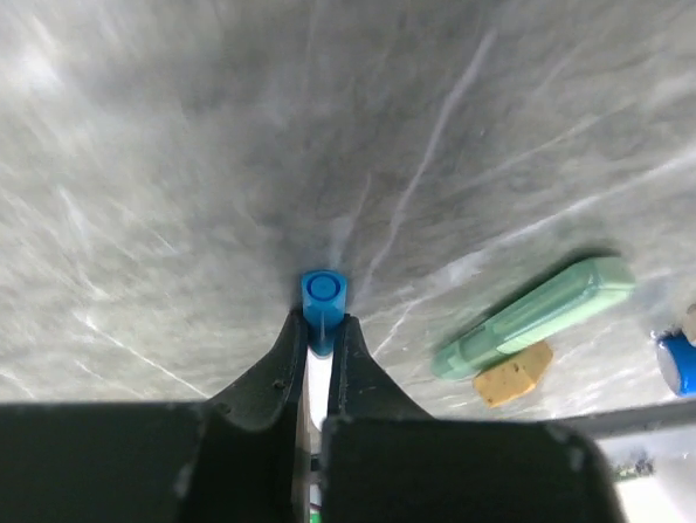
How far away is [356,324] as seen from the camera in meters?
0.130

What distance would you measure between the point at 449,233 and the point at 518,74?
4.8 cm

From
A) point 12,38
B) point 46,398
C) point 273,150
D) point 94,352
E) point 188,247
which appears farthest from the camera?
point 46,398

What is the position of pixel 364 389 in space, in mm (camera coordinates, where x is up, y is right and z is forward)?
(-24, 3, 85)

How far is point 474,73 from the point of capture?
0.263 feet

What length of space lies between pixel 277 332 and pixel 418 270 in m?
0.056

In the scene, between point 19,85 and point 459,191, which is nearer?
point 19,85

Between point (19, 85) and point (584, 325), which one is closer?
point (19, 85)

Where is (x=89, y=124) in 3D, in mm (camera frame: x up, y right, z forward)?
(24, -45, 79)

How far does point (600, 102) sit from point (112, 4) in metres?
0.086

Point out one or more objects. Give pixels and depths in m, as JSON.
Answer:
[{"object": "blue-capped pen", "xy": [323, 293], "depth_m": 0.126}]

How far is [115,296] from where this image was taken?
12.6cm

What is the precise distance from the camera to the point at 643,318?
0.639ft

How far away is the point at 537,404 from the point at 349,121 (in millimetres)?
284

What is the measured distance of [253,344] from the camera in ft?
0.541

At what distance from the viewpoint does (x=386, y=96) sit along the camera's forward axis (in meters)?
0.082

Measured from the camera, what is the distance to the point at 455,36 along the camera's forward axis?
74 millimetres

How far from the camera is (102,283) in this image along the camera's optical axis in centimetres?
12.0
